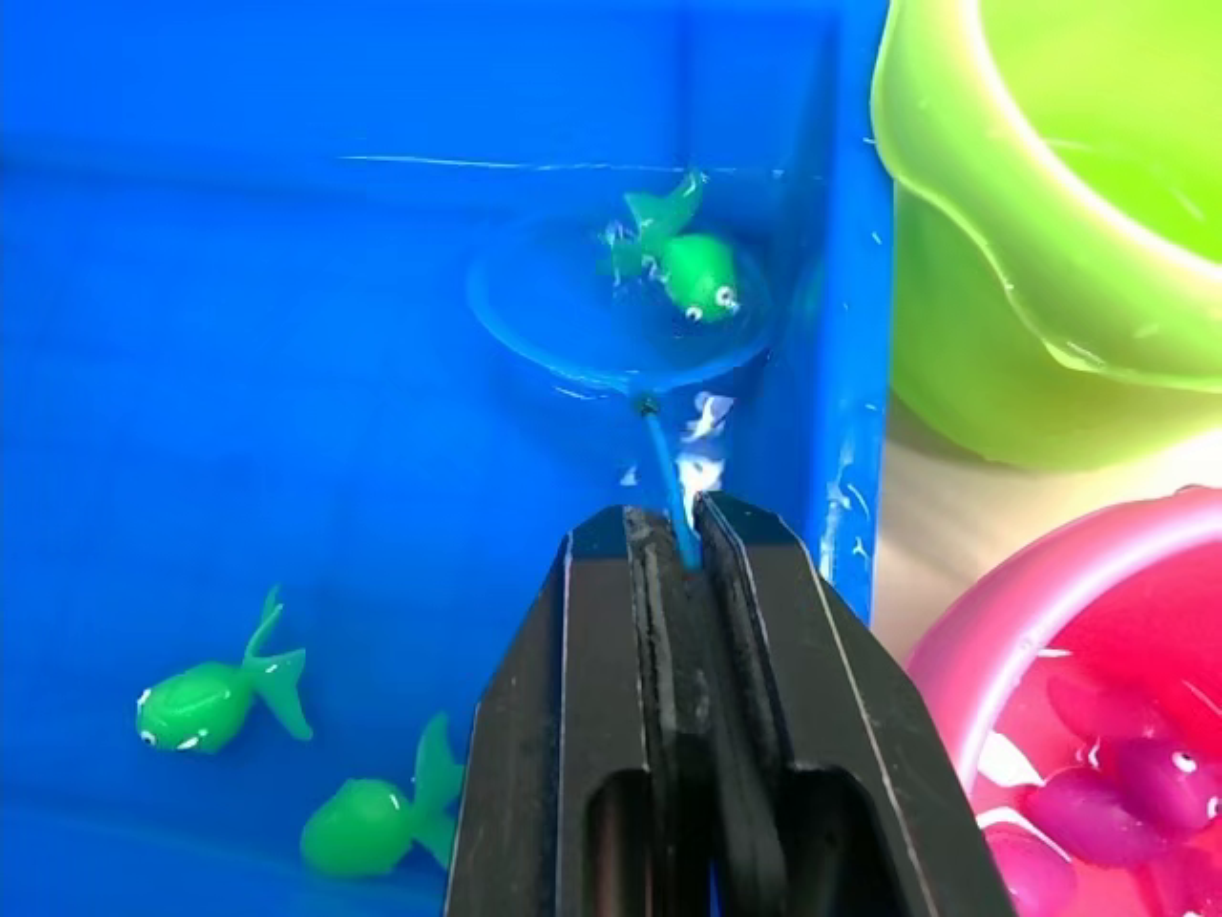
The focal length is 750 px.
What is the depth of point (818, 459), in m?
0.109
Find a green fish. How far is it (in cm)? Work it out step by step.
Pixel: (688, 268)
Edges: (618, 278), (722, 240)
Apparent size = sqrt((722 - 618)^2 + (278 - 240)^2) = 111 px
Physical size ≈ 2.8 cm
Depth = focal length * physical size / apparent size = 750 * 2.8 / 111 = 18.9 cm
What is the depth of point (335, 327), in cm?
19.8
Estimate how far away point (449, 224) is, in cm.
20.3
